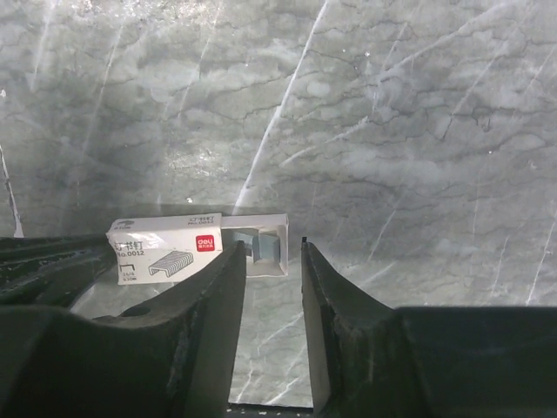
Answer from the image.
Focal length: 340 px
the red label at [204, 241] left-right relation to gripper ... left
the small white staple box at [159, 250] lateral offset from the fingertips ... 6 cm left
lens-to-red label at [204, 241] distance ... 16 cm
